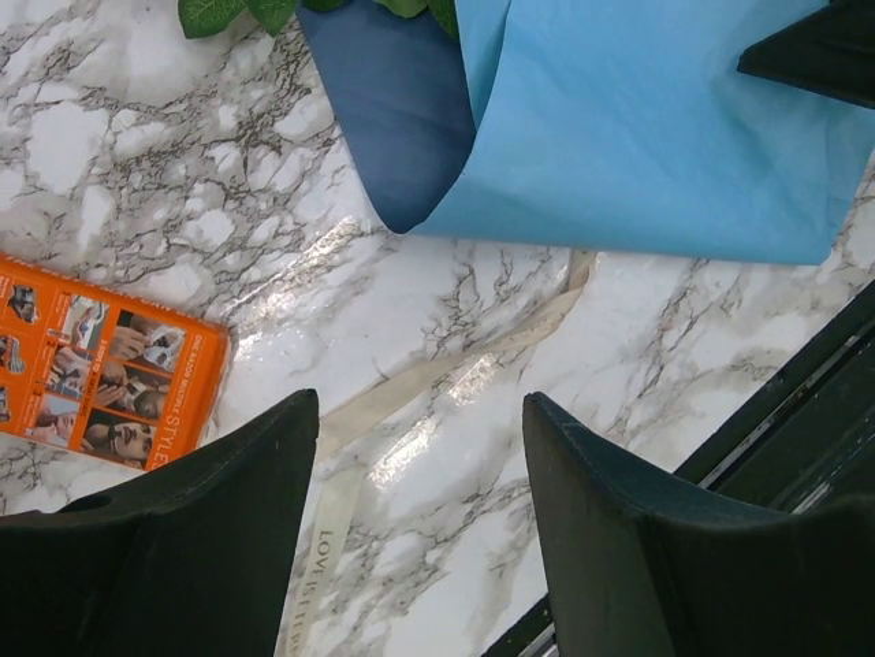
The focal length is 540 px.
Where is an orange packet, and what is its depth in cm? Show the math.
Location: (111, 375)
Edges: (69, 449), (118, 293)
Span in the image = √((118 − 69)² + (449 − 293)²) = 164 px
Physical span ≈ 10.2 cm
Depth = focal length × physical span / span in the image = 540 × 10.2 / 164 = 33.6 cm
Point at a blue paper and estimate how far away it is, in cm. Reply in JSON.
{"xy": [626, 140], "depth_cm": 30.5}
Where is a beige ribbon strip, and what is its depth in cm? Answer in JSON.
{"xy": [350, 420], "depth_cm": 37.1}
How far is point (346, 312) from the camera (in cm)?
36.0
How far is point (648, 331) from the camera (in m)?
0.389
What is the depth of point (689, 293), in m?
0.388
